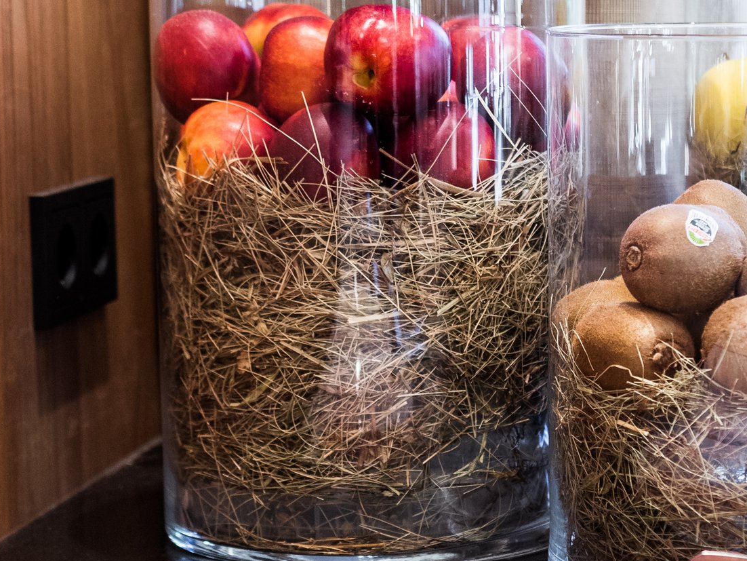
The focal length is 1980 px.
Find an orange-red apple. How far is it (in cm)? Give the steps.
Pixel: (201, 62)
Opposite edges: (157, 87), (245, 35)
Size in pixels = √((245 - 157)² + (87 - 35)²) = 102 px
Actual size ≈ 5.1 cm
Depth = focal length · actual size / size in pixels = 1980 · 5.1 / 102 = 99.0 cm
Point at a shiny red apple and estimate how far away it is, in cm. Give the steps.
Pixel: (503, 77)
Opposite edges: (470, 25), (545, 148)
Size in pixels = √((545 - 470)² + (148 - 25)²) = 144 px
Actual size ≈ 7.2 cm
Depth = focal length · actual size / size in pixels = 1980 · 7.2 / 144 = 99.0 cm
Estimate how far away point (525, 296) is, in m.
1.016
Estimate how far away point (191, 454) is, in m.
1.027
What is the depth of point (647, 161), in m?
0.928
